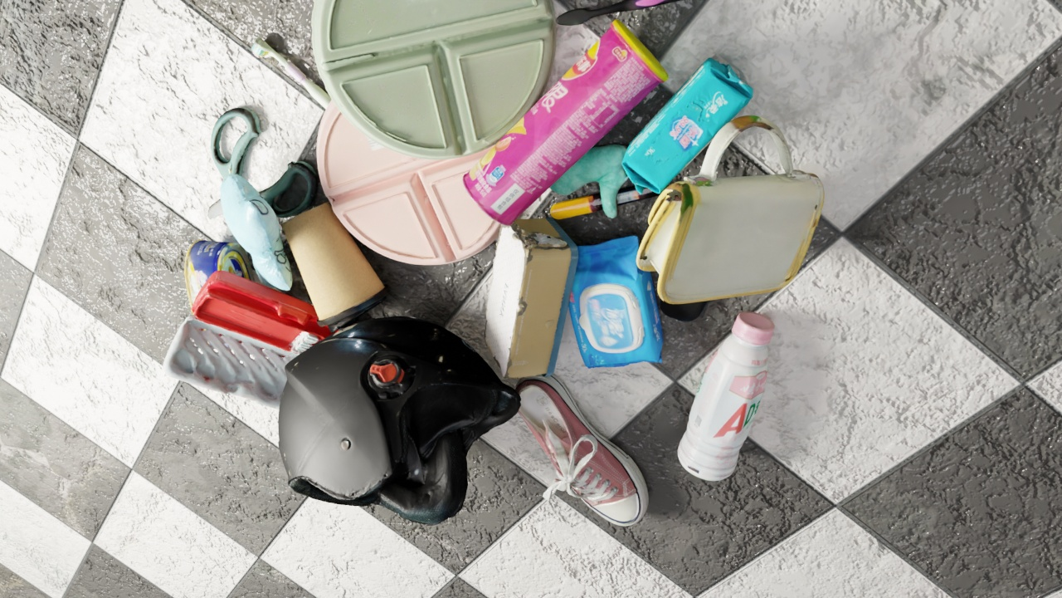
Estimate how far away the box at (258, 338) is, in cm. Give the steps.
Edge pixels: (202, 285), (325, 337)
True size across the line of sight ≈ 16.5 cm
Size in the image = √((325 - 202)² + (337 - 285)²) = 134 px
Focal length ≈ 760 px
Depth = focal length · true size / size in the image = 760 · 16.5 / 134 = 93.6 cm
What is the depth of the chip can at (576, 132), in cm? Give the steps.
Edge pixels: (644, 45), (481, 209)
True size across the line of sight ≈ 22.0 cm
Size in the image = √((644 - 481)² + (209 - 45)²) = 231 px
Depth = focal length · true size / size in the image = 760 · 22.0 / 231 = 72.4 cm
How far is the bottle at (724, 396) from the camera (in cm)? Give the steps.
Edge pixels: (761, 314), (698, 478)
True size across the line of sight ≈ 19.4 cm
Size in the image = √((761 - 698)² + (478 - 314)²) = 176 px
Depth = focal length · true size / size in the image = 760 · 19.4 / 176 = 83.8 cm
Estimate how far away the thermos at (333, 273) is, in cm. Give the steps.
Edge pixels: (301, 213), (357, 316)
True size across the line of sight ≈ 13.7 cm
Size in the image = √((357 - 301)² + (316 - 213)²) = 117 px
Depth = focal length · true size / size in the image = 760 · 13.7 / 117 = 89.0 cm
